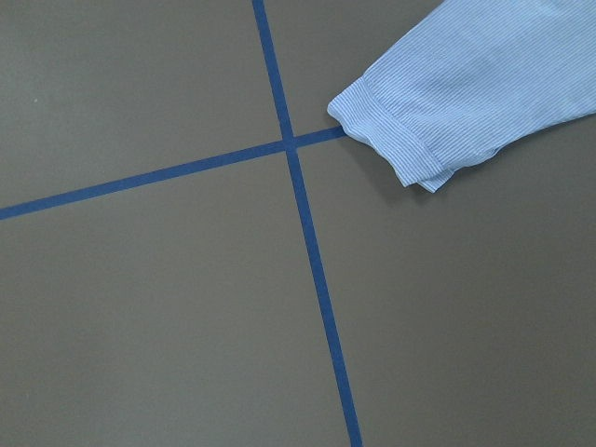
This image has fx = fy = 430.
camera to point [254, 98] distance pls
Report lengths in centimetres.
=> 38 cm
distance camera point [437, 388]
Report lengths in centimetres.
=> 36 cm
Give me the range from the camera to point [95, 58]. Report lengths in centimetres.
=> 40 cm
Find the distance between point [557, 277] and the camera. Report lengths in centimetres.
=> 36 cm
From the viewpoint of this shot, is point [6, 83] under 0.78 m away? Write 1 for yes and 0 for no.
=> 1
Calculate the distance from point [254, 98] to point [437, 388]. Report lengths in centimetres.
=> 29 cm
